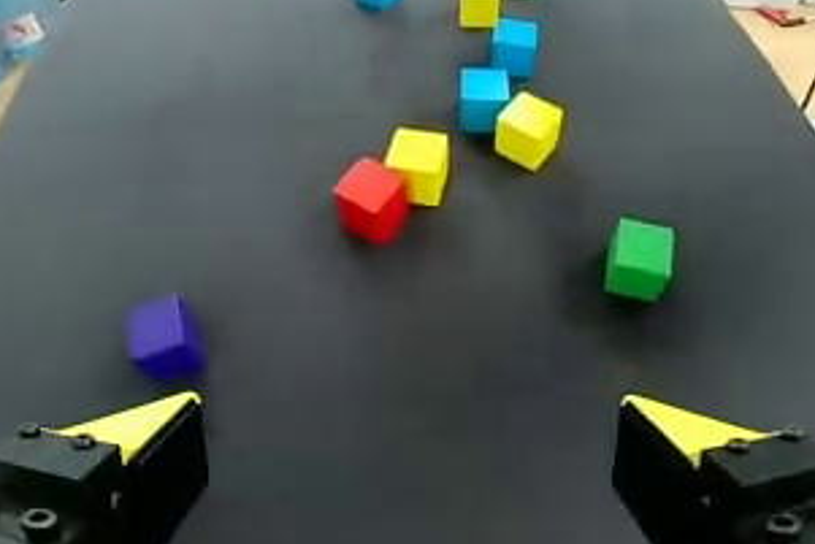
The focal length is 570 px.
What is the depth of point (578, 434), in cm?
24.5
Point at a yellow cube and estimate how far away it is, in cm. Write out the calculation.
Position in the image: (421, 150)
Edge pixels: (416, 131), (416, 204)
Apparent size = 204 − 131 = 73 px
True size ≈ 4.2 cm
Depth = focal length × true size / apparent size = 570 × 4.2 / 73 = 32.8 cm
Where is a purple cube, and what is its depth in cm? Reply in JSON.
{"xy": [161, 326], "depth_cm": 26.0}
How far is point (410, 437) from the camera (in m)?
0.25
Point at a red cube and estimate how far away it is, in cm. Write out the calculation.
Position in the image: (372, 190)
Edge pixels: (354, 230), (389, 172)
Apparent size = √((389 − 354)² + (230 − 172)²) = 68 px
True size ≈ 3.7 cm
Depth = focal length × true size / apparent size = 570 × 3.7 / 68 = 31.0 cm
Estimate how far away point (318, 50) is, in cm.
43.7
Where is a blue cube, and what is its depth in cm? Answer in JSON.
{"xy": [480, 82], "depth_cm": 35.5}
